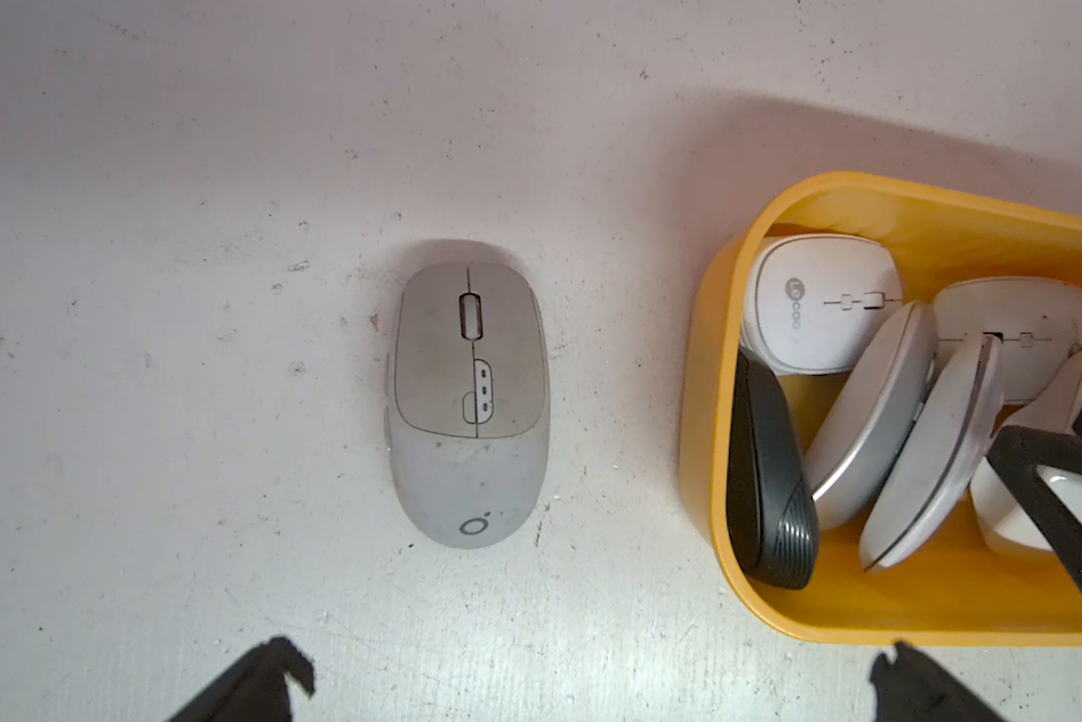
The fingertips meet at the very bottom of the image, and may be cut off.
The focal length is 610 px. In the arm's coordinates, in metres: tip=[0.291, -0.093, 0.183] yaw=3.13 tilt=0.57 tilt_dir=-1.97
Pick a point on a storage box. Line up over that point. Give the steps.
Storage box: at (960, 596)
Where the gripper would land: (496, 500)
Offset right in the picture ≈ 0.198 m
Offset up in the picture ≈ -0.046 m
Picture right, in the arm's axes = (cos(yaw), sin(yaw)) = (cos(3.13), sin(3.13)) = (-1.000, 0.012)
Picture up, in the arm's axes = (-sin(yaw), cos(yaw)) = (-0.012, -1.000)
Move = offset right × picture right + offset up × picture up = 0.198 × (-1.000, 0.012) + (-0.046) × (-0.012, -1.000) = (-0.197, 0.048) m
Target = tip + move = (0.291, -0.093) + (-0.197, 0.048) = (0.094, -0.045) m
Length of the move = √((-0.197)² + 0.048²) = 0.203 m
Lined up before moving (within 0.02 m)? 0.203 ≥ 0.02, so no
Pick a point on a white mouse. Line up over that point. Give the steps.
White mouse: at (466, 371)
Where the gripper would land: (496, 500)
Offset right in the picture ≈ -0.012 m
Offset up in the picture ≈ 0.045 m
Picture right, in the arm's axes = (cos(yaw), sin(yaw)) = (cos(3.13), sin(3.13)) = (-1.000, 0.012)
Picture up, in the arm's axes = (-sin(yaw), cos(yaw)) = (-0.012, -1.000)
Move = offset right × picture right + offset up × picture up = -0.012 × (-1.000, 0.012) + 0.045 × (-0.012, -1.000) = (0.011, -0.045) m
Target = tip + move = (0.291, -0.093) + (0.011, -0.045) = (0.302, -0.138) m
Length of the move = √(0.011² + (-0.045)²) = 0.046 m
Lined up before moving (within 0.02 m)? 0.046 ≥ 0.02, so no
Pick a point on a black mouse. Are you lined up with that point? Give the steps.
Black mouse: at (772, 516)
Where the gripper would land: (496, 500)
Offset right in the picture ≈ 0.101 m
Offset up in the picture ≈ -0.006 m
Picture right, in the arm's axes = (cos(yaw), sin(yaw)) = (cos(3.13), sin(3.13)) = (-1.000, 0.012)
Picture up, in the arm's axes = (-sin(yaw), cos(yaw)) = (-0.012, -1.000)
Move = offset right × picture right + offset up × picture up = 0.101 × (-1.000, 0.012) + (-0.006) × (-0.012, -1.000) = (-0.101, 0.007) m
Target = tip + move = (0.291, -0.093) + (-0.101, 0.007) = (0.190, -0.086) m
Length of the move = √((-0.101)² + 0.007²) = 0.101 m
Lined up (within 0.02 m)? 0.101 ≥ 0.02, so no
